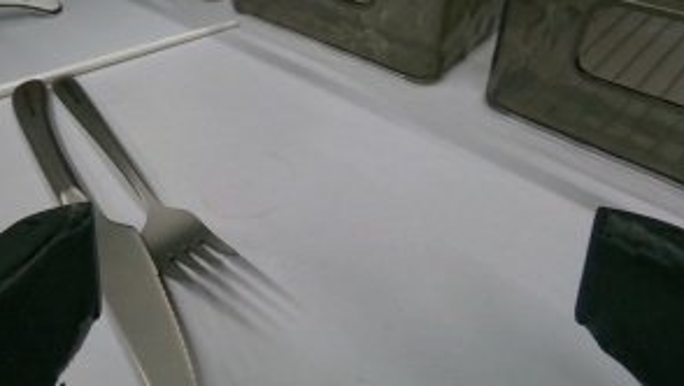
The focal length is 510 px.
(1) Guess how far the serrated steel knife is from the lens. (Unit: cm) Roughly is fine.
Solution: 16 cm
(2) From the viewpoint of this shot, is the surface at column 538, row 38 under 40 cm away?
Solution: yes
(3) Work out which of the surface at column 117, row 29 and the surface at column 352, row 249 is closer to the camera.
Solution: the surface at column 352, row 249
